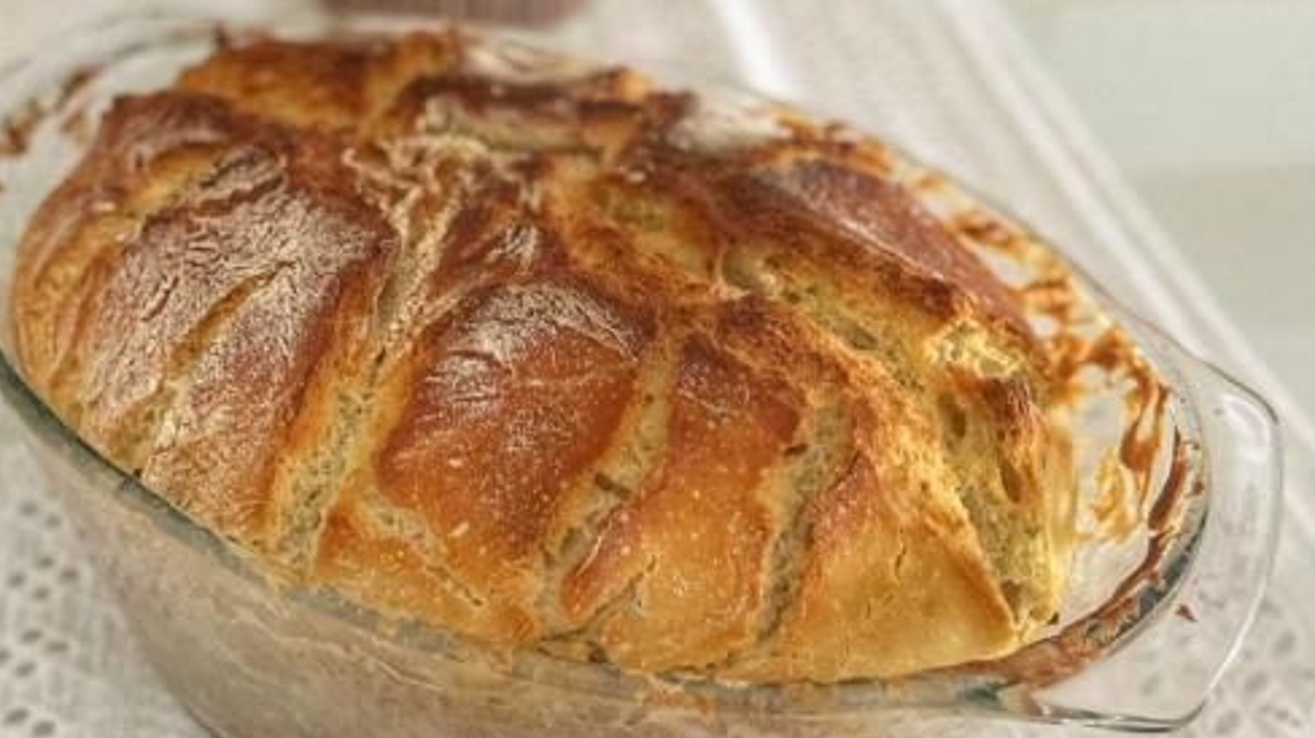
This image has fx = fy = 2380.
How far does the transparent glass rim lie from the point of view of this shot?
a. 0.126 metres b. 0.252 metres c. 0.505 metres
c.
